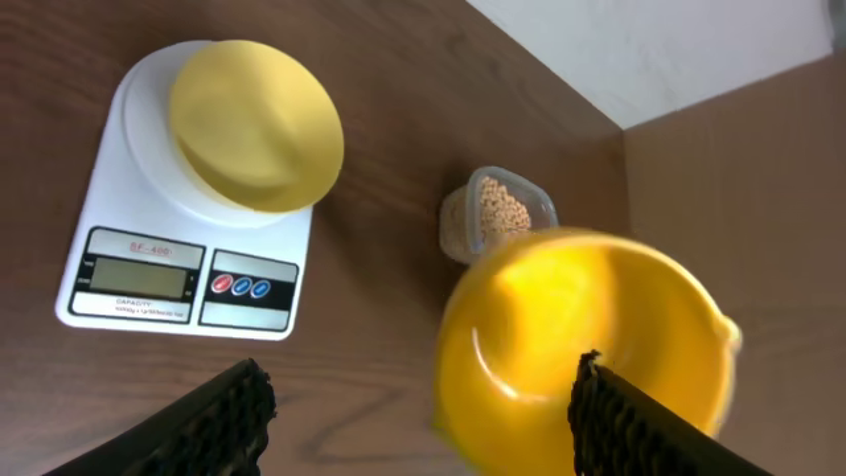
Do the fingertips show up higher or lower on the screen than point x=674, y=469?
higher
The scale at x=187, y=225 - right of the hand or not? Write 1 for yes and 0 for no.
0
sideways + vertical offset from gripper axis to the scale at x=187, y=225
16.7 centimeters to the left, 5.1 centimeters down
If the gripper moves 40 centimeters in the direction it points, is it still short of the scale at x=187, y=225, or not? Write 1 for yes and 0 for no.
0
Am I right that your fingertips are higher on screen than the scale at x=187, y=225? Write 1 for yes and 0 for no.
0
